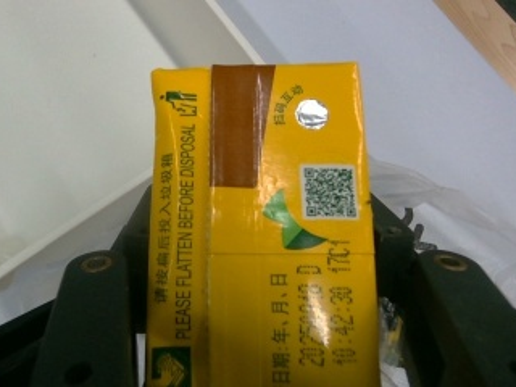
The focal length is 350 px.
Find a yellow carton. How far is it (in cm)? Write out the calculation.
Pixel: (282, 315)
Edges: (152, 226), (371, 224)
Size in the image = sqrt((371 - 152)**2 + (226 - 224)**2) = 219 px
True size ~ 4.6 cm
Distance from the camera = focal length * true size / size in the image = 350 * 4.6 / 219 = 7.4 cm
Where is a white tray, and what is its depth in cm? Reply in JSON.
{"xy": [23, 107], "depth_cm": 26.2}
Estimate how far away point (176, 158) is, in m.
0.078
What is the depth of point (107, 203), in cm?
17.1
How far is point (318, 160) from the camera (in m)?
0.075
